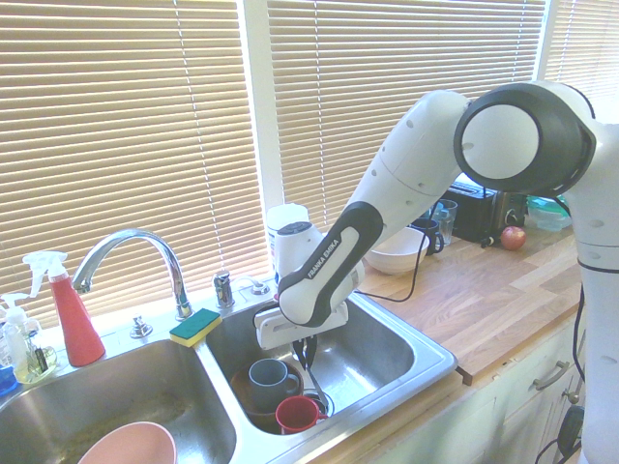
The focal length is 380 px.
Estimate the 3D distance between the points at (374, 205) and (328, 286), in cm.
14.4
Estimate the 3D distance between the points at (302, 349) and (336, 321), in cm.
9.6
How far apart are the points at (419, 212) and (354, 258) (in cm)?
11.0
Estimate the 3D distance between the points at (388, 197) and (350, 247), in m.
0.09
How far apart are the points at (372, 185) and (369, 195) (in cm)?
1.5
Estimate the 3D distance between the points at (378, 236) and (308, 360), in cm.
43.6
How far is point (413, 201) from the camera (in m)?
0.51
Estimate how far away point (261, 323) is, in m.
0.75
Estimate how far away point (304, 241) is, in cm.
69.2
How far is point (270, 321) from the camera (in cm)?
75.8
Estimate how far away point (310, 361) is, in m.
0.85
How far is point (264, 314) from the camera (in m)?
0.76
